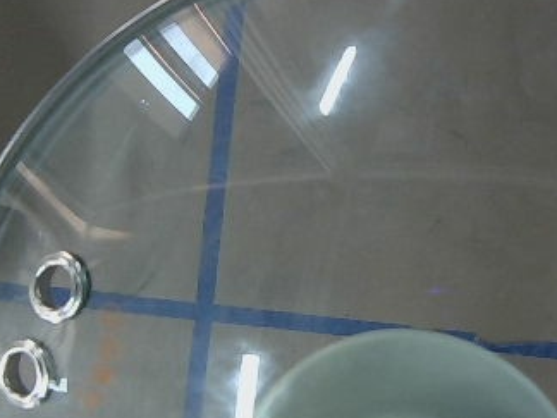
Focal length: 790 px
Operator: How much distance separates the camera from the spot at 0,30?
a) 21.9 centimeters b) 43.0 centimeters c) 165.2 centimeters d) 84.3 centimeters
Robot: b) 43.0 centimeters
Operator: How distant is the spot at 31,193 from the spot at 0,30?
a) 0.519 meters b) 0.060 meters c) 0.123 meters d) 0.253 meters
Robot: d) 0.253 meters
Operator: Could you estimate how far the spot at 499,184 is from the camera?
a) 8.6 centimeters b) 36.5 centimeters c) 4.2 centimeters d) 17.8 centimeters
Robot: b) 36.5 centimeters
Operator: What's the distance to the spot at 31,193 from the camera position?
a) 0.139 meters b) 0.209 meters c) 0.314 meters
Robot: b) 0.209 meters
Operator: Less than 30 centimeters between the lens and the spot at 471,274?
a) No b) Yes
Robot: a) No
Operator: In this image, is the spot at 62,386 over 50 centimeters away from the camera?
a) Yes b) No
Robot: b) No
